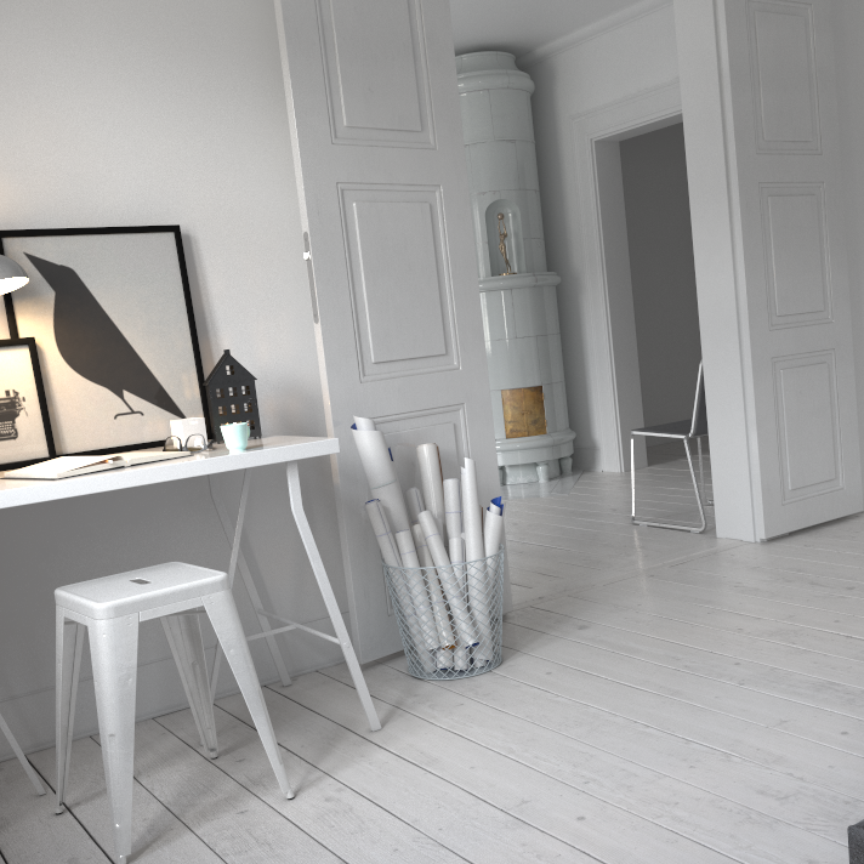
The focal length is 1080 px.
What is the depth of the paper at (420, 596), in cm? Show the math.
Endpoints: (400, 530), (434, 649)
True size ≈ 36.8 cm
Size in pixels = √((434 − 400)² + (649 − 530)²) = 124 px
Depth = focal length × true size ÷ size in pixels = 1080 × 36.8 ÷ 124 = 320.5 cm
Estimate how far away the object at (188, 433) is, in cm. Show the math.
Endpoints: (170, 433), (207, 433)
True size ≈ 10.1 cm
Size in pixels = 207 − 170 = 37 px
Depth = focal length × true size ÷ size in pixels = 1080 × 10.1 ÷ 37 = 294.8 cm
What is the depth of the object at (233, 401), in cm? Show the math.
Endpoints: (225, 349), (259, 438)
True size ≈ 26.0 cm
Size in pixels = √((259 − 225)² + (438 − 349)²) = 95 px
Depth = focal length × true size ÷ size in pixels = 1080 × 26.0 ÷ 95 = 295.6 cm
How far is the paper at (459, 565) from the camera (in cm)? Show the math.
Endpoints: (454, 537), (465, 669)
True size ≈ 40.3 cm
Size in pixels = √((465 − 454)² + (669 − 537)²) = 132 px
Depth = focal length × true size ÷ size in pixels = 1080 × 40.3 ÷ 132 = 329.7 cm
